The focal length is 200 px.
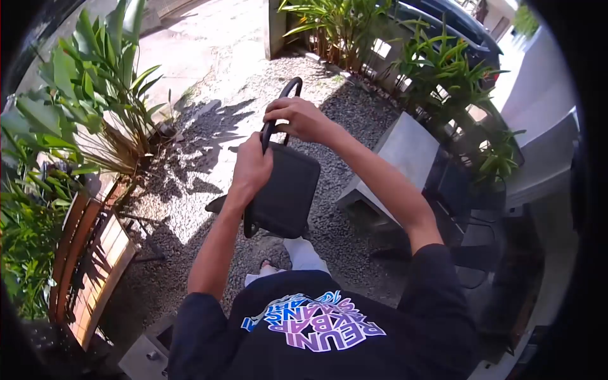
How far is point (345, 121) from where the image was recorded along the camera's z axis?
1606mm

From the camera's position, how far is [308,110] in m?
0.340

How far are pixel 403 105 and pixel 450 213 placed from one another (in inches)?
45.46

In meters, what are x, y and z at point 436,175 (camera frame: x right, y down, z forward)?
(1.343, -0.086, 1.382)

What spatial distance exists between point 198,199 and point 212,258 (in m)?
1.248

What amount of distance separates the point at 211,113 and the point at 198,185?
0.695 meters

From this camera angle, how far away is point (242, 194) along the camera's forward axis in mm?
317

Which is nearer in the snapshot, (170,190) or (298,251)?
(298,251)

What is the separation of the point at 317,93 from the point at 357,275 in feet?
5.270

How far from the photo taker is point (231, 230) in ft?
1.039

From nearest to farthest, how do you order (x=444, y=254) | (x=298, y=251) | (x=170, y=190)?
1. (x=444, y=254)
2. (x=298, y=251)
3. (x=170, y=190)

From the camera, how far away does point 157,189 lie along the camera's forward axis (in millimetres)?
1404

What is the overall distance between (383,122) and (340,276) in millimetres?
1408

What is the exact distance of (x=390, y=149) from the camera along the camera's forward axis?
1030 mm

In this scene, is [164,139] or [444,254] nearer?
[444,254]

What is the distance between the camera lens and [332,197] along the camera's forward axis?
1445 millimetres

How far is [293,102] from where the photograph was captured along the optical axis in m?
0.350

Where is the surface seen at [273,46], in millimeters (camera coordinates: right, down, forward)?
(-132, -1371, 1571)

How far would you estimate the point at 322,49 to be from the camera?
1.694 meters

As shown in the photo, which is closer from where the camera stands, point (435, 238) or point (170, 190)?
point (435, 238)

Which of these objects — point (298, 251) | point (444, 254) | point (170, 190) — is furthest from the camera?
point (170, 190)

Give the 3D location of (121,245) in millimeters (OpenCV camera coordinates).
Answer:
(-1046, 380, 850)

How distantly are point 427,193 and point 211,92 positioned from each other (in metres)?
2.367
